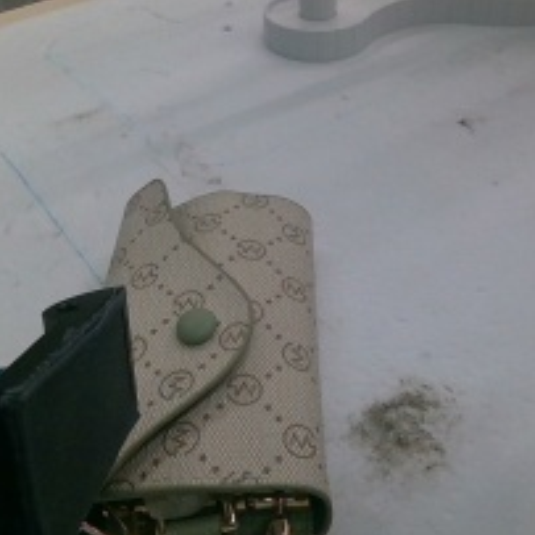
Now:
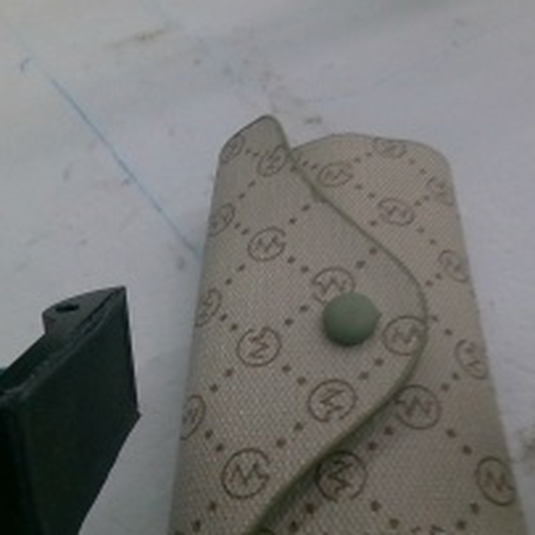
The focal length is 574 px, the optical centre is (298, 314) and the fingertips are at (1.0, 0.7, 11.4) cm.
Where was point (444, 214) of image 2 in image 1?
[292, 251]
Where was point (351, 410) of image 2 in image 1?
[188, 390]
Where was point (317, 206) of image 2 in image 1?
[183, 247]
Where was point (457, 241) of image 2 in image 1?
[302, 270]
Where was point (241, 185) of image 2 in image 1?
[133, 233]
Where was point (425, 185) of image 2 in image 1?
[280, 229]
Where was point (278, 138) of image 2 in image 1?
[162, 196]
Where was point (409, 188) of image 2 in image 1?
[265, 231]
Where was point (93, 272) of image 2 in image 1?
[23, 307]
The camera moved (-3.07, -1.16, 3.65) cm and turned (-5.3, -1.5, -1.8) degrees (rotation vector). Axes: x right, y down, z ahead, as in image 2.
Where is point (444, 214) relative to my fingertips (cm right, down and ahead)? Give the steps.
In image 1: (292, 251)
Lens distortion: small
Corrected for the turn = (292, 251) rotated by (5.3, 1.5, 1.8) degrees = (310, 197)
Shift in x = 310 - 444 = -134 px
Pixels from centre = 310 - 298 = 12 px
Depth = (focal length × move right - pixels from centre × move ahead) / shift = (574 × (-3.07) - 12 × 3.65) / (-134) = (-1762.18 - 43.8) / (-134) = -1805.98 / (-134) = 13.5 cm
Right of the camera = (x - centre x) × depth / focal length = (444 - 298) × 13.5 / 574 = 3.4 cm
Down from the camera = (y - centre y) × depth / focal length = (214 - 314) × 13.5 / 574 = -2.4 cm
From the fingertips = (right, down, depth) - fingertips = (3.4, -2.4, 13.5) - (1.0, 0.7, 11.4) = (2.4, -3.1, 2.1) cm
Is that point where the fingertips would close? no
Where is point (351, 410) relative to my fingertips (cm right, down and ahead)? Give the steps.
In image 1: (188, 390)
Lens distortion: small
Corrected for the turn = (188, 390) rotated by (5.3, 1.5, 1.8) degrees = (203, 333)
Shift in x = 203 - 351 = -148 px
Pixels from centre = 203 - 298 = -95 px
Depth = (focal length × move right - pixels from centre × move ahead) / shift = (574 × (-3.07) - (-95) × 3.65) / (-148) = (-1762.18 - (-346.75)) / (-148) = -1415.43 / (-148) = 9.6 cm
Right of the camera = (x - centre x) × depth / focal length = (351 - 298) × 9.6 / 574 = 0.9 cm
Down from the camera = (y - centre y) × depth / focal length = (410 - 314) × 9.6 / 574 = 1.6 cm
From the fingertips = (right, down, depth) - fingertips = (0.9, 1.6, 9.6) - (1.0, 0.7, 11.4) = (-0.1, 0.9, -1.8) cm
Is that point where the fingertips would close? yes
